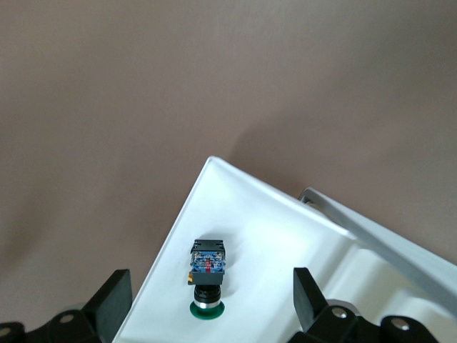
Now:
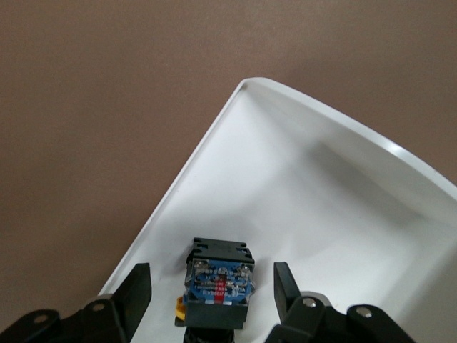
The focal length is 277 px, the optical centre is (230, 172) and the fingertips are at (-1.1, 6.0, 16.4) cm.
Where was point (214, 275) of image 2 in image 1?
[204, 258]
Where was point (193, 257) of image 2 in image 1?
[192, 251]
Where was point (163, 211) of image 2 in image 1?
[177, 228]
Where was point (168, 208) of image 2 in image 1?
[180, 226]
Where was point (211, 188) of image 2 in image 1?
[201, 213]
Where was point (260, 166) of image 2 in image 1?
[225, 199]
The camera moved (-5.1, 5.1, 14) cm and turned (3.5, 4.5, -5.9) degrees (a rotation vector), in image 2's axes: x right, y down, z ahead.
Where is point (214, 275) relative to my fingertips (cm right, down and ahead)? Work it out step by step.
In image 1: (204, 258)
Lens distortion: small
With the camera's turn undone = (204, 258) rotated by (-3.5, -4.5, 5.9) degrees = (171, 274)
Shift in x = 171 - 214 = -43 px
Pixels from centre = 171 - 230 = -59 px
Depth = (focal length * move right - pixels from centre * move ahead) / shift = (277 * (-5.1) - (-59) * 14) / (-43) = (-1412.7 - (-826)) / (-43) = -586.7 / (-43) = 13.6 cm
Right of the camera = (x - centre x) * depth / focal length = (214 - 230) * 13.6 / 277 = -0.8 cm
Down from the camera = (y - centre y) * depth / focal length = (275 - 172) * 13.6 / 277 = 5.1 cm
From the fingertips = (right, down, depth) - fingertips = (-0.8, 5.1, 13.6) - (-1.1, 6.0, 16.4) = (0.3, -0.9, -2.8) cm
Between the fingers? maybe
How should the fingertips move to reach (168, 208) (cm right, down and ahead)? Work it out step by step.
In image 1: (180, 226)
Lens distortion: small
With the camera's turn undone = (180, 226) rotated by (-3.5, -4.5, 5.9) degrees = (150, 238)
Shift in y = 238 - 208 = 30 px
Pixels from centre = 238 - 172 = 66 px
Depth = (focal length * move down - pixels from centre * move ahead) / shift = (277 * 5.1 - 66 * 14) / 30 = (1412.7 - 924) / 30 = 488.7 / 30 = 16.3 cm
Right of the camera = (x - centre x) * depth / focal length = (168 - 230) * 16.3 / 277 = -3.6 cm
Down from the camera = (y - centre y) * depth / focal length = (208 - 172) * 16.3 / 277 = 2.1 cm
From the fingertips = (right, down, depth) - fingertips = (-3.6, 2.1, 16.3) - (-1.1, 6.0, 16.4) = (-2.5, -3.9, -0.1) cm
Between the fingers? no
